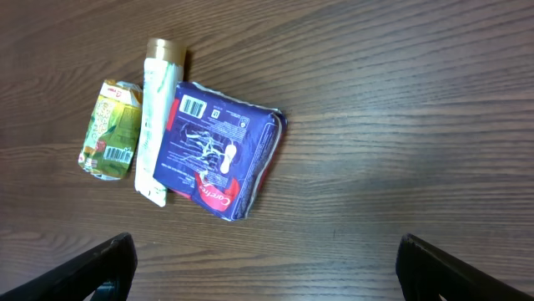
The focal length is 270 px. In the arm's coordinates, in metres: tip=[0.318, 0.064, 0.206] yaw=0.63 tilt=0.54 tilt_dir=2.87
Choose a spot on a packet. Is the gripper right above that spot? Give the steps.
Packet: at (110, 142)
Where the gripper would land: (335, 179)
Offset right in the image: about -0.292 m
Offset up in the image: about 0.039 m
Image right, in the arm's axes = (cos(yaw), sin(yaw)) = (cos(0.63), sin(0.63)) = (0.808, 0.589)
Image up, in the arm's axes = (-sin(yaw), cos(yaw)) = (-0.589, 0.808)
Move = offset right * image right + offset up * image up = -0.292 * (0.808, 0.589) + 0.039 * (-0.589, 0.808) = (-0.259, -0.140) m
Target = tip + move = (0.318, 0.064) + (-0.259, -0.140) = (0.059, -0.076) m
Length of the move = sqrt((-0.259)^2 + (-0.140)^2) = 0.294 m
Lined up (within 0.02 m)? 0.294 >= 0.02, so no
